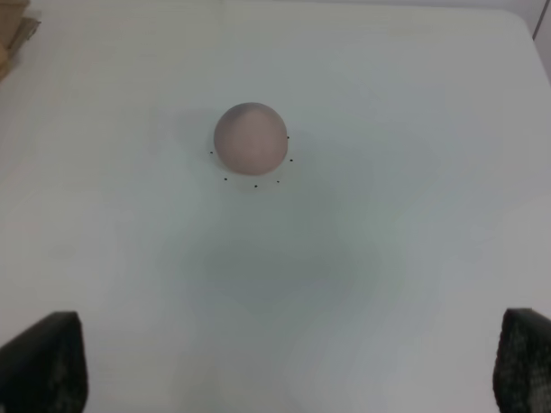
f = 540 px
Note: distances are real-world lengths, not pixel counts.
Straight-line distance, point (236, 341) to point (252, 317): 2.2 cm.
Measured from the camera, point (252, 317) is 40.3 cm away.
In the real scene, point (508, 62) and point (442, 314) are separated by 34.8 cm, point to point.
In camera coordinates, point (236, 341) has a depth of 39.1 cm.
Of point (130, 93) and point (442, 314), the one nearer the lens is point (442, 314).
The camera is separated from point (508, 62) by 61.9 cm.
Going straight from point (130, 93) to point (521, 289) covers 41.8 cm.
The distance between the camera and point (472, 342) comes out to 39.4 cm.
